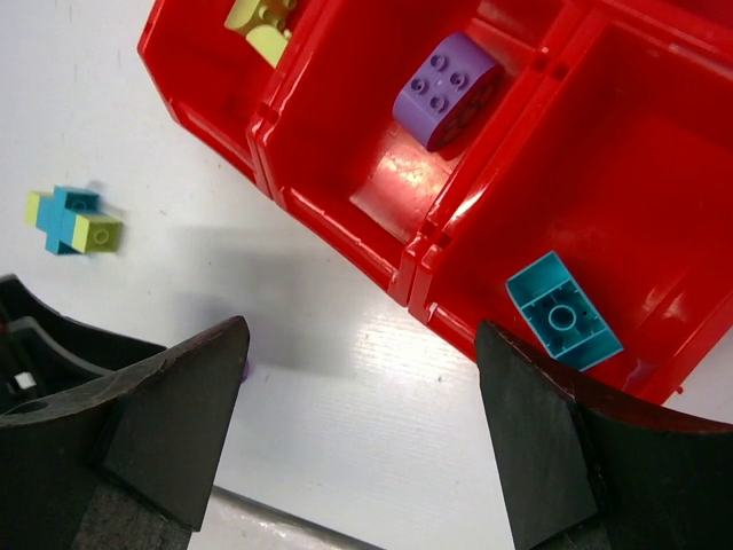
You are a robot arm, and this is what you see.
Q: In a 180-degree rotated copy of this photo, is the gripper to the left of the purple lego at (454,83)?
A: No
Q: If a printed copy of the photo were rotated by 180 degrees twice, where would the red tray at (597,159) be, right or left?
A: Right
